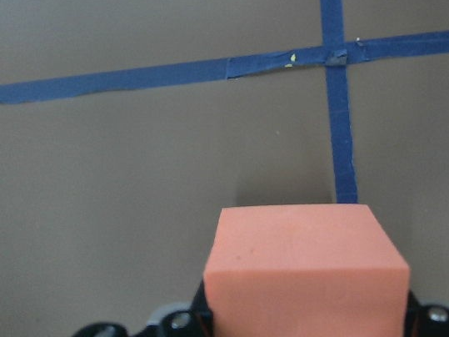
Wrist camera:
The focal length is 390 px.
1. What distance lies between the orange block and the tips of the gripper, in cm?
around 5.1 centimetres
